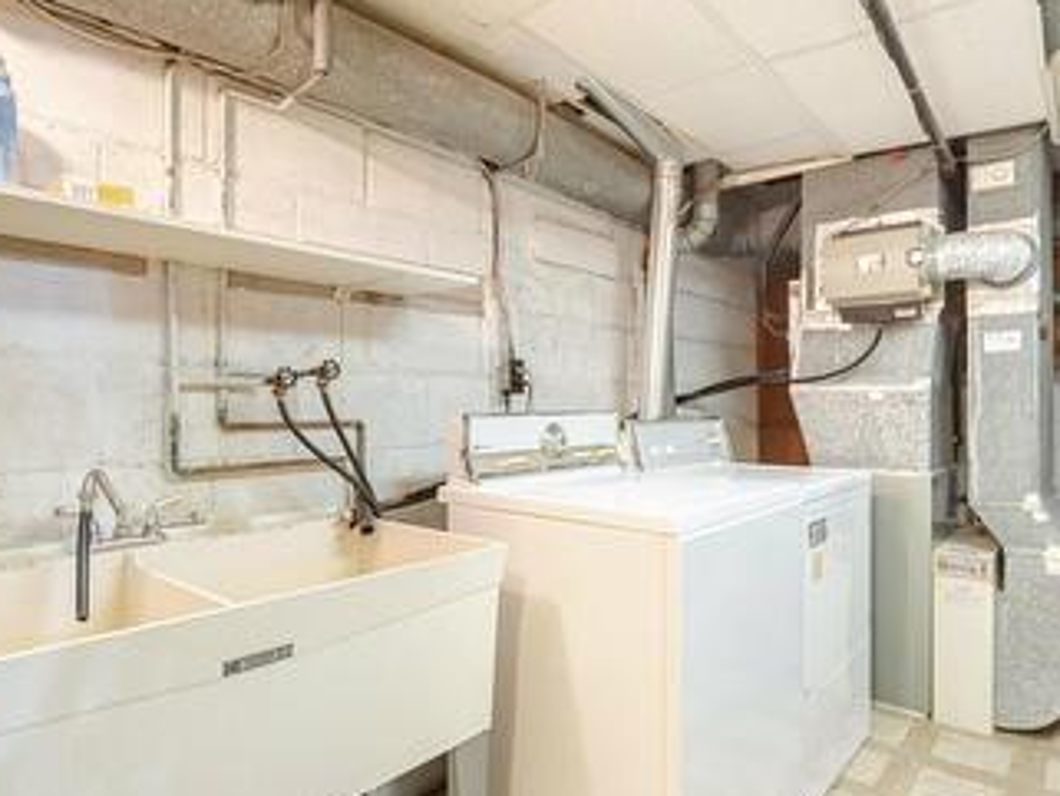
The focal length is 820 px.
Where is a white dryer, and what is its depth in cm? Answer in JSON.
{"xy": [820, 586], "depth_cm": 232.6}
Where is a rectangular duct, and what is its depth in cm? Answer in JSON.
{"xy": [1018, 444], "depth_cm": 275.8}
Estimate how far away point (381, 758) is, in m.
1.596
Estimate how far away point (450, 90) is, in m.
2.250
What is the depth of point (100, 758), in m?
1.276
